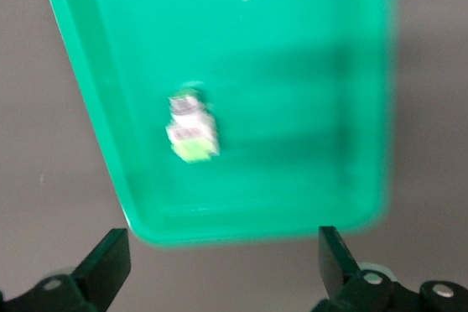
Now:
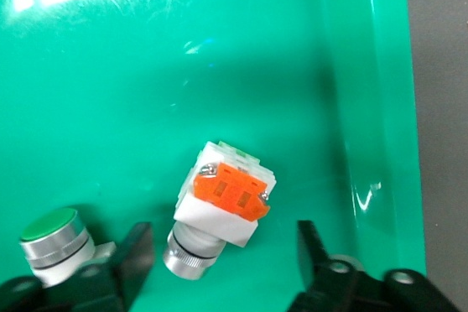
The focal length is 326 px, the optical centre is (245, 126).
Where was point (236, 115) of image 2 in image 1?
[292, 45]
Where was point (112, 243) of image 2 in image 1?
[211, 113]
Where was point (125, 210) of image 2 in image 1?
[221, 94]
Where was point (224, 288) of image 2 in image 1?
[269, 151]
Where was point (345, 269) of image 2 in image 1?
on the gripper
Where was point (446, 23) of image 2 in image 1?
[422, 3]
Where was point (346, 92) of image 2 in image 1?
[356, 38]
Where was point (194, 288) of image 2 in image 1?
[252, 148]
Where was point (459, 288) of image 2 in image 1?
[412, 173]
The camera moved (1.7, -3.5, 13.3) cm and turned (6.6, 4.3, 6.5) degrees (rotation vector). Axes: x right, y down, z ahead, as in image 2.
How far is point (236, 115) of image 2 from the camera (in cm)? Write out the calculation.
Match in image 1: (292, 45)
Lens distortion: small
With the camera's turn undone = (292, 45) rotated by (-6.6, -4.3, -6.5) degrees = (259, 81)
Disparity in y = 81 - 115 = -34 px
Pixels from centre = 81 - 126 = -45 px
Depth = (focal length * move down - pixels from centre * move ahead) / disparity = (326 * (-3.5) - (-45) * 13.3) / (-34) = (-1141 - (-598.5)) / (-34) = -542.5 / (-34) = 16.0 cm
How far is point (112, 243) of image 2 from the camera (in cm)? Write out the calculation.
Match in image 1: (211, 113)
Lens distortion: small
With the camera's turn undone = (211, 113) rotated by (-6.6, -4.3, -6.5) degrees = (187, 156)
Disparity in y = 156 - 243 = -87 px
Pixels from centre = 156 - 126 = 30 px
Depth = (focal length * move down - pixels from centre * move ahead) / disparity = (326 * (-3.5) - 30 * 13.3) / (-87) = (-1141 - 399) / (-87) = -1540 / (-87) = 17.7 cm
